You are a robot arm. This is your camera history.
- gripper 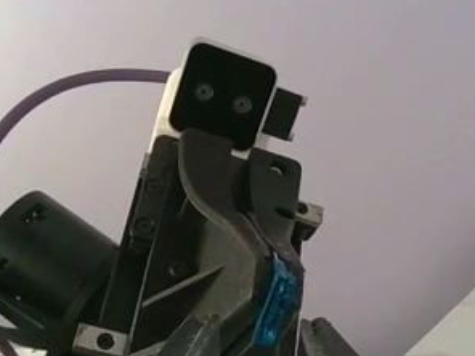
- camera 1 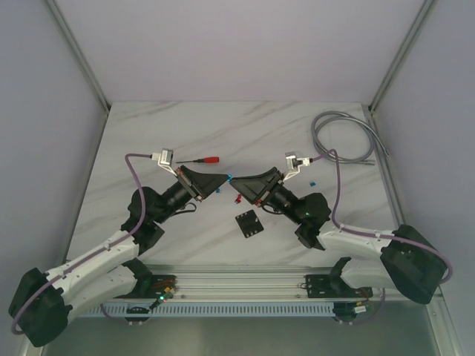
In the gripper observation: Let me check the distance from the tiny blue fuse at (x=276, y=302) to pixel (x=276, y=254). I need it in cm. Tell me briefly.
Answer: Around 1.5 cm.
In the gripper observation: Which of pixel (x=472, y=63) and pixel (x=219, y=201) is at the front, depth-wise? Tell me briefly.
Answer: Looks like pixel (x=219, y=201).
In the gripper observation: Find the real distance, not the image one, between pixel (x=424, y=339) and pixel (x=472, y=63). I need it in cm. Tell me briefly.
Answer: It comes to 32.0 cm.
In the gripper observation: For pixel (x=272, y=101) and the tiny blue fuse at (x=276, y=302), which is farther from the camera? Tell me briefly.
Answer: Pixel (x=272, y=101).
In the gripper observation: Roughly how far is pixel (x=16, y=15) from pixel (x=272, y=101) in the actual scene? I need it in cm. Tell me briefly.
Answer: About 50.2 cm, straight-line.
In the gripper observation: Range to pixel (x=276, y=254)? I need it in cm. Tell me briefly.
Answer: The depth is 15.9 cm.
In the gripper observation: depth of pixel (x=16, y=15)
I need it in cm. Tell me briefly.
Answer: The camera is 70.5 cm from pixel (x=16, y=15).
